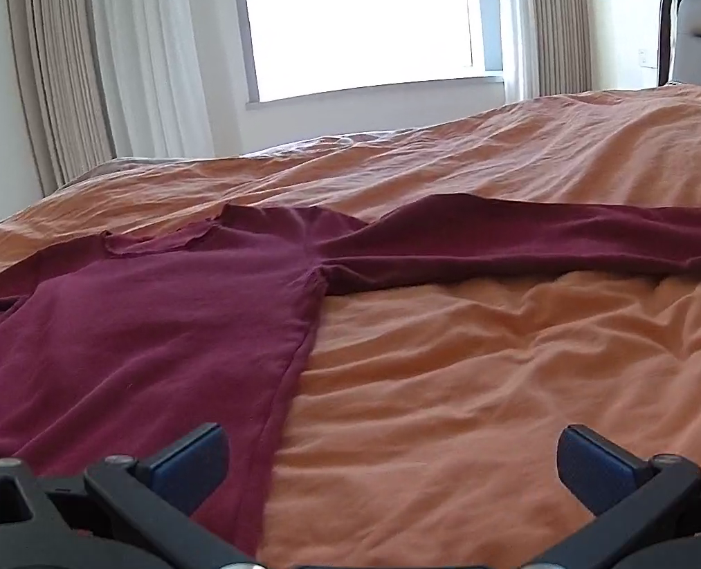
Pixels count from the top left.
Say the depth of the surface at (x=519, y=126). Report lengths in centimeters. ~78.0 centimetres
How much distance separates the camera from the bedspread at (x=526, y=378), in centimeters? ~27.1 centimetres
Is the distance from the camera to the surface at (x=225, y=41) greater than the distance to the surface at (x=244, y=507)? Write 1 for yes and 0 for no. 1
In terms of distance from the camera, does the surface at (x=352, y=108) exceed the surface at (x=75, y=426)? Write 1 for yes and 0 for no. 1
